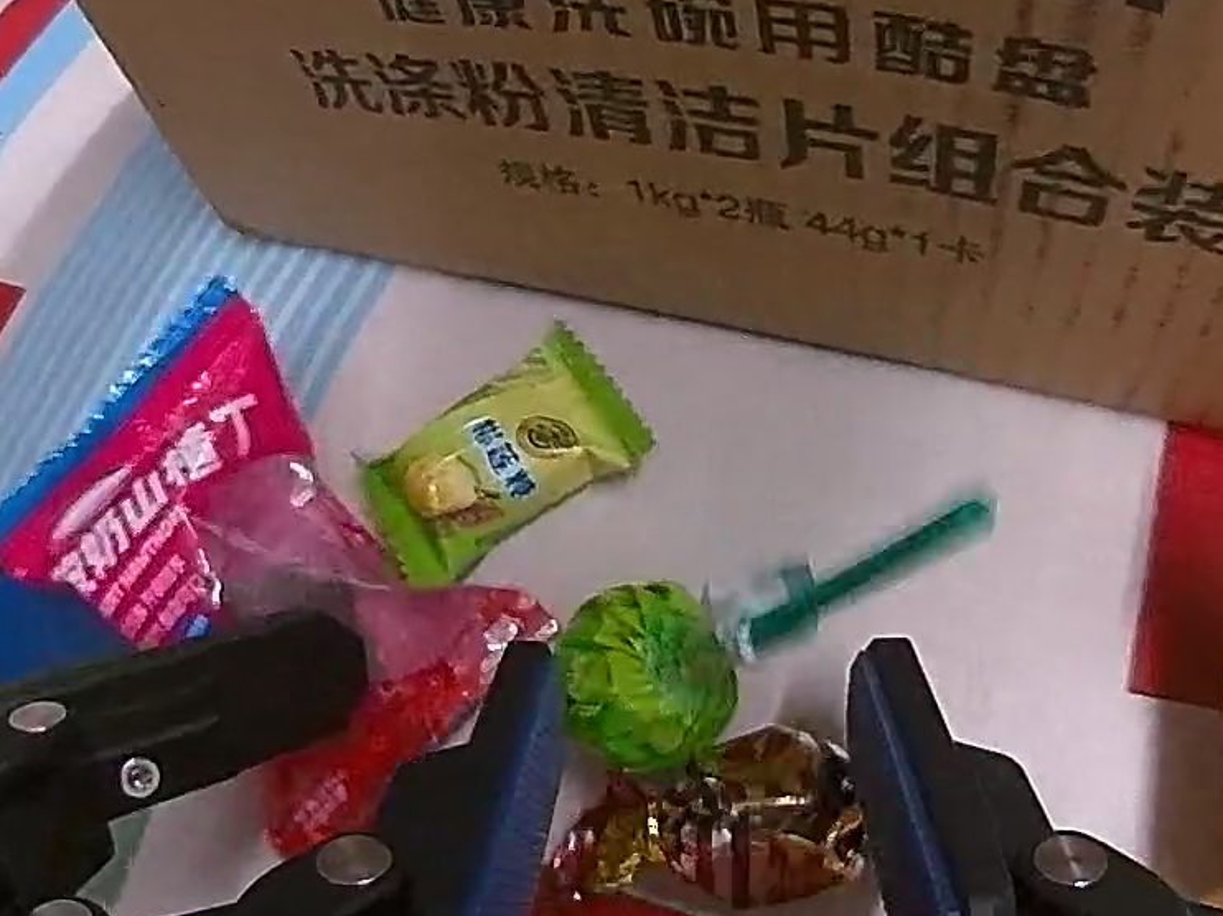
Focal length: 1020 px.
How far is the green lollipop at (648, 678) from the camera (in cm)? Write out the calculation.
Physical span ≈ 2.4 cm
Edges: (631, 585), (665, 767)
Span in pixels = √((665 - 631)² + (767 - 585)²) = 185 px
Distance = focal length · physical span / span in pixels = 1020 · 2.4 / 185 = 13.2 cm
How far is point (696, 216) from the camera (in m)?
0.15
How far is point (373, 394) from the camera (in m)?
0.18
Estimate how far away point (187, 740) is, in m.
0.11
